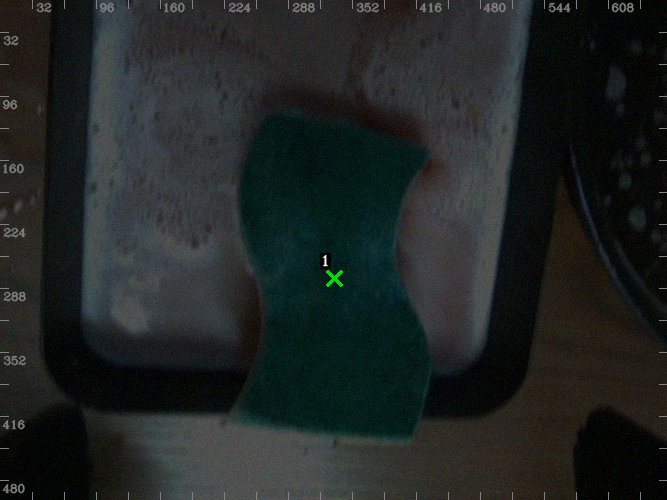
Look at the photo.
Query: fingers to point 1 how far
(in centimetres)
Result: The separation between the fingertips and point 1 measures 13.2 centimetres.
